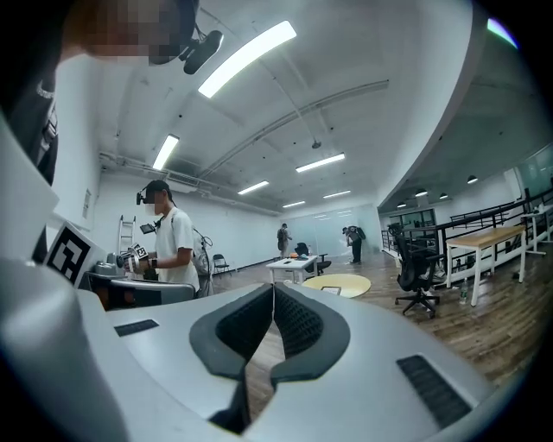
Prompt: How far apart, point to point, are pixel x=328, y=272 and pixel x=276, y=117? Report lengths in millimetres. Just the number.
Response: 4326

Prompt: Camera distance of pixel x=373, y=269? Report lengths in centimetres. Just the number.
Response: 308.6

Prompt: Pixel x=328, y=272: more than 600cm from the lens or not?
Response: no

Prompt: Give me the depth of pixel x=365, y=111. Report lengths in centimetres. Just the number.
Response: 211.9

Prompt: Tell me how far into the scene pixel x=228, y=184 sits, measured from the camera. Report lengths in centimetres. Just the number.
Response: 532.6

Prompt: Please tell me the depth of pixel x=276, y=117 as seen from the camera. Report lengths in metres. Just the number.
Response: 2.283

